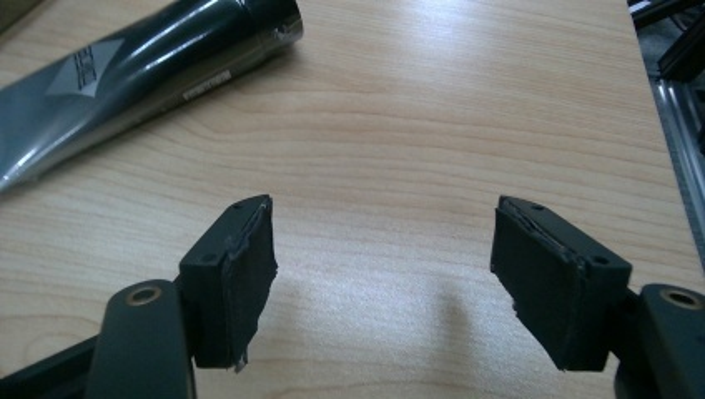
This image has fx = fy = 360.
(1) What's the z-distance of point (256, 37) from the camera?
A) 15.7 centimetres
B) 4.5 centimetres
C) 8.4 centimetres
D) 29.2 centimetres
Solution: A) 15.7 centimetres
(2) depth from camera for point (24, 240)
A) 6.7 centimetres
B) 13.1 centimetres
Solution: B) 13.1 centimetres
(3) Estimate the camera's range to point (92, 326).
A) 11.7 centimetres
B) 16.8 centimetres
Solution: A) 11.7 centimetres
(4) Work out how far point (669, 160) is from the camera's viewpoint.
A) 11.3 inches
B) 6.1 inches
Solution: B) 6.1 inches
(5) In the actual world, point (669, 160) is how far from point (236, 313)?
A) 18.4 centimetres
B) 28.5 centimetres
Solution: A) 18.4 centimetres
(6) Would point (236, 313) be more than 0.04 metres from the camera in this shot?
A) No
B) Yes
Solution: B) Yes
